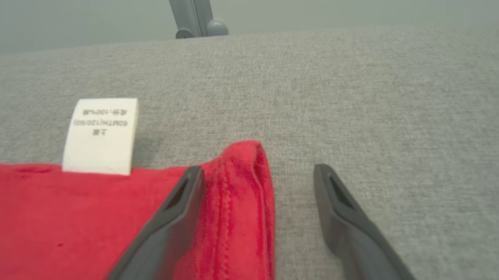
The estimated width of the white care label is 2.7 cm.
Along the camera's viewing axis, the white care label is 11.3 cm out.
